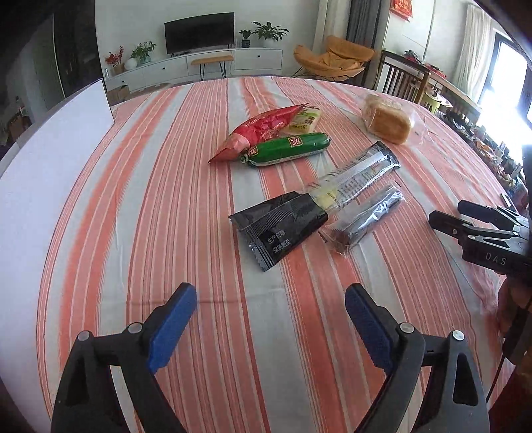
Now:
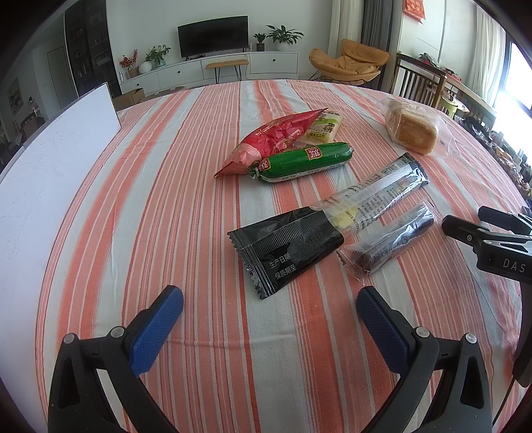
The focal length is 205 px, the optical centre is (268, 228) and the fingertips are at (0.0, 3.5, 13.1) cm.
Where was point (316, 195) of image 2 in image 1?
[298, 179]
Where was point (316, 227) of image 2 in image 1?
[303, 208]
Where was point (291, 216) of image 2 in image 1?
[281, 200]
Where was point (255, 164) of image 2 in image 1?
[245, 151]
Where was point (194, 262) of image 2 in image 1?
[194, 240]
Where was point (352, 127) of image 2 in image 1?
[331, 120]
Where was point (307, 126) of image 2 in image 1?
[290, 118]
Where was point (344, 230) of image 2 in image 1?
[328, 209]
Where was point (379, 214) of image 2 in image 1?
[356, 195]
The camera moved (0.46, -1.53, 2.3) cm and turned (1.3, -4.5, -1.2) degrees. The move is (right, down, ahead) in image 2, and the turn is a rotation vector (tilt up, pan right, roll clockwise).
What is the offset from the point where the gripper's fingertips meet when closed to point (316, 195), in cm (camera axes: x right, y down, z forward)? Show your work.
Same point in image 1: (298, 179)
Lens distortion: too large to triangulate
Depth ≈ 15.9 cm
Right of the camera = (x - centre x) * depth / focal length = (316 - 268) * 15.9 / 205 = 3.7 cm
Down from the camera = (y - centre y) * depth / focal length = (195 - 228) * 15.9 / 205 = -2.6 cm
Offset = (right, down, depth) - fingertips = (3.7, -2.6, 15.9) - (0.0, 3.5, 13.1) = (3.7, -6.1, 2.8) cm
Between the fingers? no
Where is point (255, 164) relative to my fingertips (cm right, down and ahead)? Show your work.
Same point in image 1: (245, 151)
Lens distortion: small
Corrected for the turn = (245, 151) rotated by (-1.3, 4.5, 1.2) degrees = (263, 156)
Disparity in x = 263 - 255 = 8 px, too small to triangulate
Depth ≈ 15.4 cm
Right of the camera ≈ -1.0 cm
Down from the camera ≈ -5.0 cm
Offset = (right, down, depth) - fingertips = (-1.0, -5.0, 15.4) - (0.0, 3.5, 13.1) = (-1.0, -8.5, 2.3) cm
Between the fingers? no
